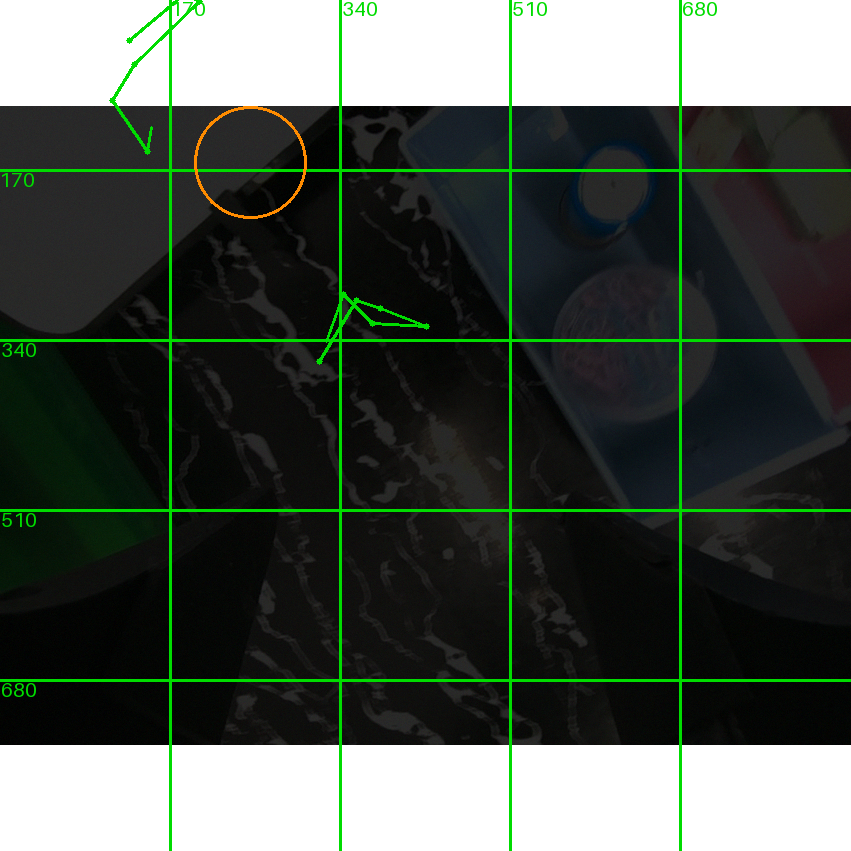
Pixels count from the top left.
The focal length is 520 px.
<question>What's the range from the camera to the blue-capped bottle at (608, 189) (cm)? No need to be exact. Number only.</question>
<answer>17</answer>
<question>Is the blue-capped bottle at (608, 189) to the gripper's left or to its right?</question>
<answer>right</answer>
